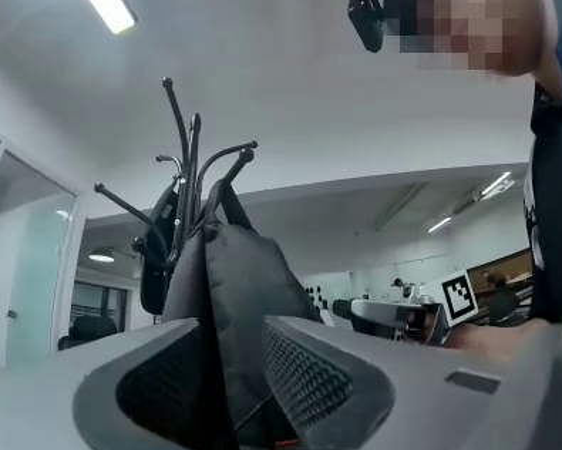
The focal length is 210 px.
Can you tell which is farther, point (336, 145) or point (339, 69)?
point (339, 69)

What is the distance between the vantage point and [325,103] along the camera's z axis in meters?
2.002

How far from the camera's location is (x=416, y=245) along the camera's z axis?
21.029 ft

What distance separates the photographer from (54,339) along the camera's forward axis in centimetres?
109.5

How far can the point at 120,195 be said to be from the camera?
179.5cm

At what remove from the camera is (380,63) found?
2.218 metres

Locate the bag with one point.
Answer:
[241,275]

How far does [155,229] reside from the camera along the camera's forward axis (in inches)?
14.52

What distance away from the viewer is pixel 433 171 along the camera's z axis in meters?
1.680

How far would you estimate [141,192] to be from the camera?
178.3 centimetres

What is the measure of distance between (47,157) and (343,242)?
257.72 inches

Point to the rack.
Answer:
[182, 155]

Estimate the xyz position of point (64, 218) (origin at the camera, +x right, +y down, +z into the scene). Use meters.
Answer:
(-2.066, -0.042, 1.439)

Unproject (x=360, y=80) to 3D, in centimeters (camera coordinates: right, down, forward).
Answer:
(94.7, -158.0, 212.4)

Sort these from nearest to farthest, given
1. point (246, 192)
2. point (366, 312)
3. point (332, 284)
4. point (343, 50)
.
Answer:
1. point (366, 312)
2. point (246, 192)
3. point (343, 50)
4. point (332, 284)

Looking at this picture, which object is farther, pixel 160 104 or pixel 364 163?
pixel 160 104

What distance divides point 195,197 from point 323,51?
2.584 metres

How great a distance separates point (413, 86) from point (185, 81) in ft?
8.537

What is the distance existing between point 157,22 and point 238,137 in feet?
4.714
